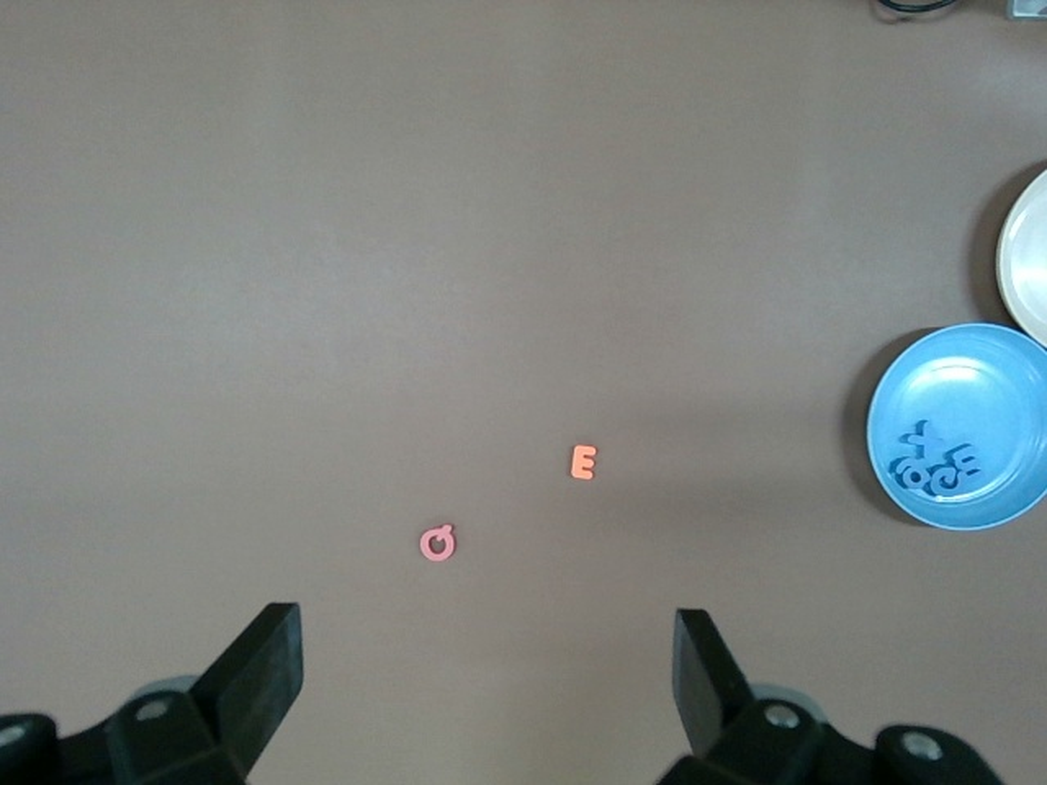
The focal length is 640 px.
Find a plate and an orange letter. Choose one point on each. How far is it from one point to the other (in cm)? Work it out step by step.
Plate: at (957, 409), depth: about 61.6 cm
Orange letter: at (583, 462), depth: about 61.4 cm
Gap in the image plane: about 37.1 cm
Depth gap = 61.6 - 61.4 = 0.2 cm
Distance = sqrt(gap in the image plane^2 + depth gap^2) = sqrt(37.1^2 + 0.2^2) = 37.1 cm
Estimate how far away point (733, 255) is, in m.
0.61
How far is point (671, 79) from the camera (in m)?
0.59
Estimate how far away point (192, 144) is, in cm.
59.5
